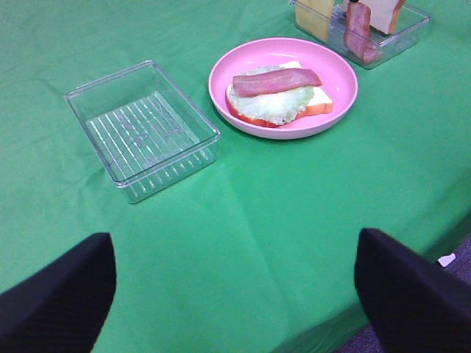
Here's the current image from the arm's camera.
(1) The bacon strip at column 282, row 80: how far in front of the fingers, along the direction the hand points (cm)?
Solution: 42.2
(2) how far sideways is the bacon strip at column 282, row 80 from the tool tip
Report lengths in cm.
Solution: 7.5 to the right
